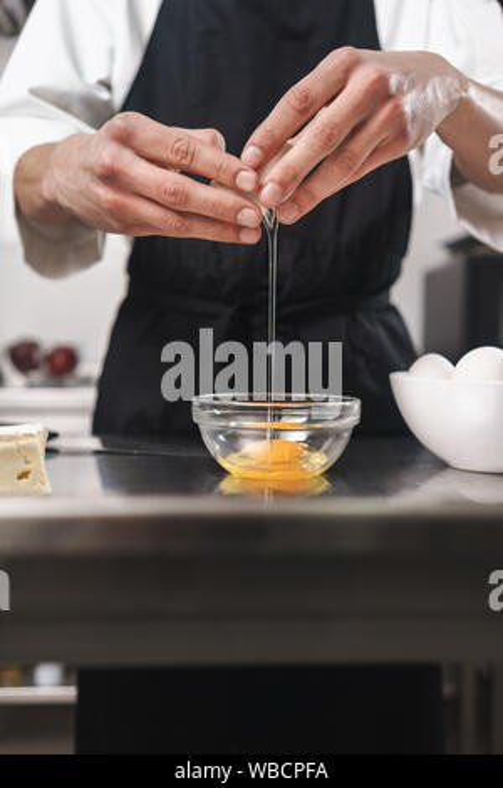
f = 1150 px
Query: How long is the egg yolk at 274,451, as best you can tell (cm)?
Result: 4.7 cm
Query: What's the distance to the egg yolk at 274,451 from the camera position (cm)?
Result: 94.8 cm
Query: Along the viewing direction, how far away is the clear glass bowl at 275,433 (cm)?
Result: 95.0 cm
